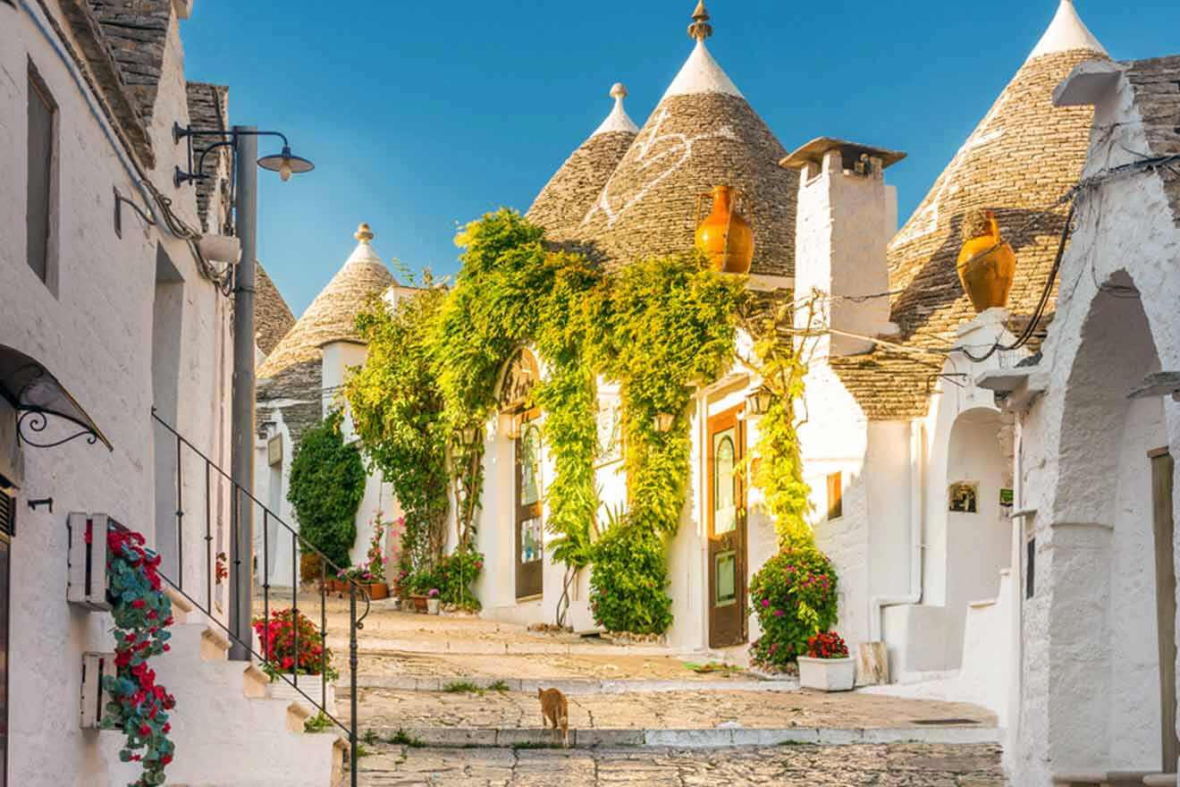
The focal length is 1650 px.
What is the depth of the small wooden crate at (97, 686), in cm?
727.3
